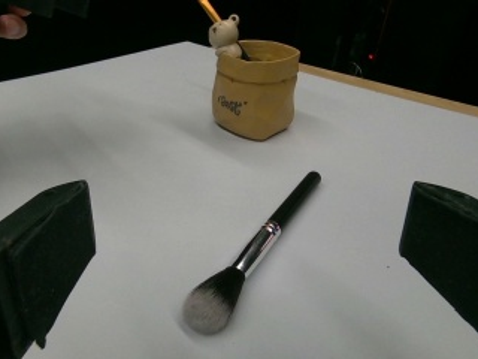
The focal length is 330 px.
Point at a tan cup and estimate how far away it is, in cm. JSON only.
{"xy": [254, 84], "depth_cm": 28.7}
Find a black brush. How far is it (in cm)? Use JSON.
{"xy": [212, 298], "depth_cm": 15.8}
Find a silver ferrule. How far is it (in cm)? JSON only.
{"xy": [259, 246], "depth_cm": 19.2}
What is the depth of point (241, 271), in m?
0.17
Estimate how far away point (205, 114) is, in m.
0.37
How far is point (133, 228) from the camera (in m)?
0.22
